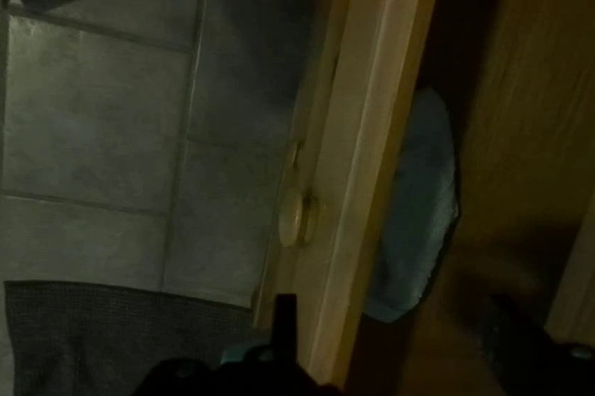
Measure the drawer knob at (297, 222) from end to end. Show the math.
True span ≈ 4.0 cm
Edge pixels: (297, 188), (297, 245)
Span in pixels = 245 - 188 = 57 px
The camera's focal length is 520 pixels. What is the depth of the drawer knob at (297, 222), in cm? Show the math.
Depth = focal length * true span / span in pixels = 520 * 4.0 / 57 = 36.5 cm
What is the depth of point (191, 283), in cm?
109.9
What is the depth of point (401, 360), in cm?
51.6
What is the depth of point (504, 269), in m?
0.508
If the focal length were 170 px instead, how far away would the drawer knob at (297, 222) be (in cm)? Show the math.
Depth = focal length * true span / span in pixels = 170 * 4.0 / 57 = 11.9 cm
